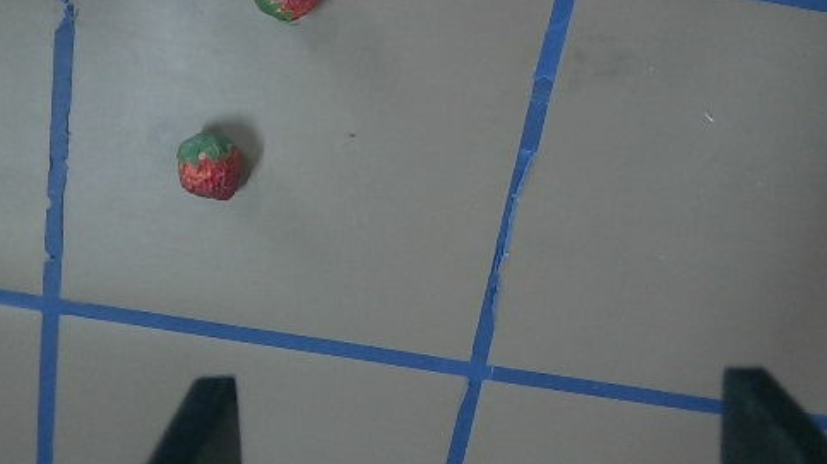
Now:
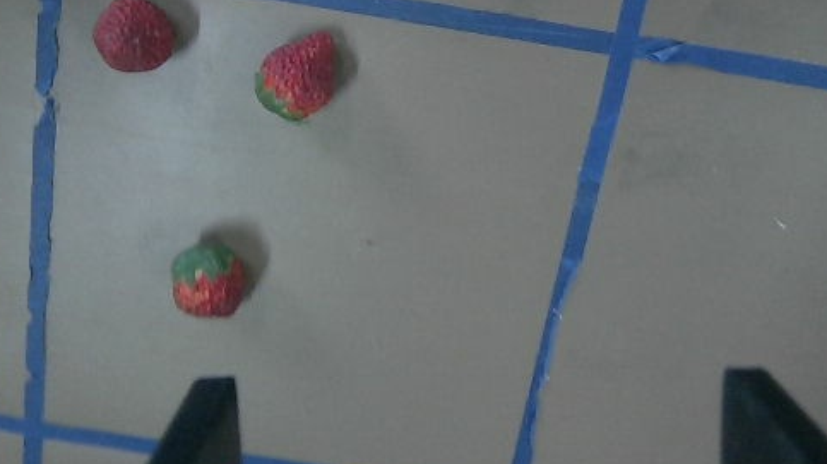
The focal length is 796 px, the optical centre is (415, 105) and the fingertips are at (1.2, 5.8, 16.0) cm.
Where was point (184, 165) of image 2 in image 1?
[188, 64]
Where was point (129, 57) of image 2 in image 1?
out of view
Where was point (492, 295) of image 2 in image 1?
[459, 181]
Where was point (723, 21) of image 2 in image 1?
out of view
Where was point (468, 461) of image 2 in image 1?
[438, 332]
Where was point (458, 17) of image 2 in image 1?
out of view
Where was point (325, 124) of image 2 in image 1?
[313, 27]
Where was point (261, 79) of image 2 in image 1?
out of view
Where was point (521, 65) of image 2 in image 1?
out of view
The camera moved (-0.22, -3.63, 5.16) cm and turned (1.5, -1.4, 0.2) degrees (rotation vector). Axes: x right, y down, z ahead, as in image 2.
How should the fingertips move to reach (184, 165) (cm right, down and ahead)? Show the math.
Match in image 1: (188, 64)
Lens distortion: small
Without the rotation = (188, 64) rotated by (-1.5, 1.4, -0.2) degrees = (209, 86)
Disparity in y = 86 - 165 = -79 px
Pixels from centre = 86 - 105 = -19 px
Depth = (focal length * move down - pixels from centre * move ahead) / disparity = (796 * (-3.63) - (-19) * 5.16) / (-79) = (-2889.48 - (-98.04)) / (-79) = -2791.44 / (-79) = 35.3 cm
Right of the camera = (x - centre x) * depth / focal length = (184 - 415) * 35.3 / 796 = -10.2 cm
Down from the camera = (y - centre y) * depth / focal length = (165 - 105) * 35.3 / 796 = 2.7 cm
Offset = (right, down, depth) - fingertips = (-10.2, 2.7, 35.3) - (1.2, 5.8, 16.0) = (-11.4, -3.1, 19.3) cm
Between the fingers? no
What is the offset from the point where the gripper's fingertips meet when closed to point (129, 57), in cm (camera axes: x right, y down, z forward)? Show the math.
Match in image 1: out of view, so can't triangulate
Depth by eye: about 31.2 cm
Right of the camera = (x - centre x) * depth / focal length = (129 - 415) * 31.2 / 796 = -11.2 cm
Down from the camera = (y - centre y) * depth / focal length = (57 - 105) * 31.2 / 796 = -1.9 cm
Offset = (right, down, depth) - fingertips = (-11.2, -1.9, 31.2) - (1.2, 5.8, 16.0) = (-12.4, -7.7, 15.2) cm
Between the fingers? no
